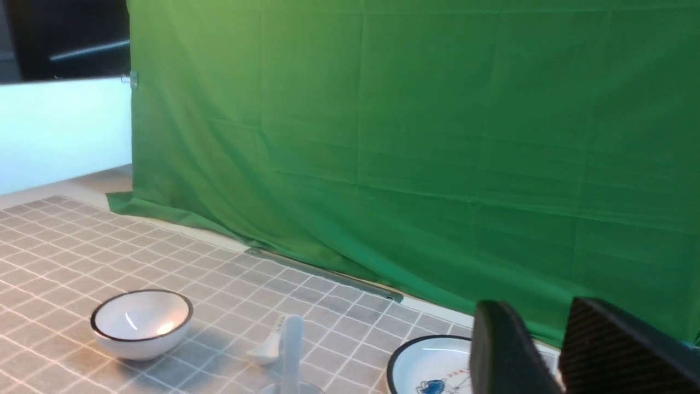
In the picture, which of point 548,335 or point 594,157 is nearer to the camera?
point 594,157

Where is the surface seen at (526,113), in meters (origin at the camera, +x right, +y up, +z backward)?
(0.225, 0.125, -0.672)

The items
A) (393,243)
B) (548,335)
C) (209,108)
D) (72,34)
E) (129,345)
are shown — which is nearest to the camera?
(129,345)

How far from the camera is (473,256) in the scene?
0.74 metres

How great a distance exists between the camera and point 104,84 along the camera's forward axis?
1249 millimetres

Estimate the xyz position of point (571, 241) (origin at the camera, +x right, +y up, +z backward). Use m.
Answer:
(0.290, -0.048, -0.682)

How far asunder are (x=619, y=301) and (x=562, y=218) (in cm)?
13.3

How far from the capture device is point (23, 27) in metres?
1.15

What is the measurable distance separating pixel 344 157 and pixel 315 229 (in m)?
0.14

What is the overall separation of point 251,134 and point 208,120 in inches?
3.92

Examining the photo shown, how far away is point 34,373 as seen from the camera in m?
0.55

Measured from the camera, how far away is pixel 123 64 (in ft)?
4.34

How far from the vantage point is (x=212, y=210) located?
0.94 metres

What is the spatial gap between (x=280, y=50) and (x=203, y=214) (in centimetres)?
34.9

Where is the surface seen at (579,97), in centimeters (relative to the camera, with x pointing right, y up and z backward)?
(28.3, 14.0, -64.1)

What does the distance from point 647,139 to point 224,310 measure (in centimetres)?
60.3

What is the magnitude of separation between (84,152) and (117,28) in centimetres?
35.9

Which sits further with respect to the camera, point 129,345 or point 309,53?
point 309,53

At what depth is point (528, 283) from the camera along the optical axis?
71.6cm

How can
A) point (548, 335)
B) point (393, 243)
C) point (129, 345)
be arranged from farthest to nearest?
point (393, 243)
point (548, 335)
point (129, 345)

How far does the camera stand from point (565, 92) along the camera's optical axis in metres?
0.65

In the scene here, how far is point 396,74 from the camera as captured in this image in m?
0.74

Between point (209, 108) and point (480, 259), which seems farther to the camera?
point (209, 108)
